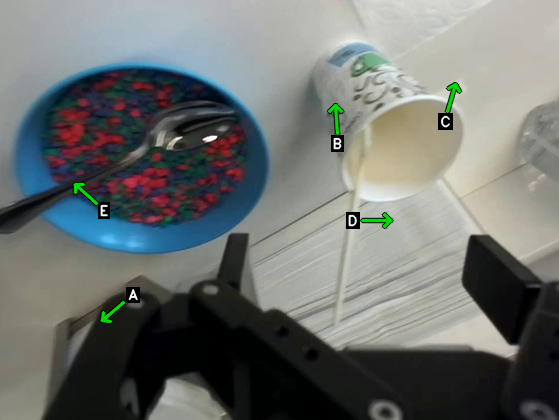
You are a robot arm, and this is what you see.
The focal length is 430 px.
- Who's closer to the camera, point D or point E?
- Point E sits closer.
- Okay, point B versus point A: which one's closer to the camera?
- Point A, by the look of it.
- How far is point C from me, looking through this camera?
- Roughly 397 millimeters.
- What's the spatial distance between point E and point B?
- I get 197 millimeters.
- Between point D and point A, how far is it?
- Best guess: 386 millimeters.
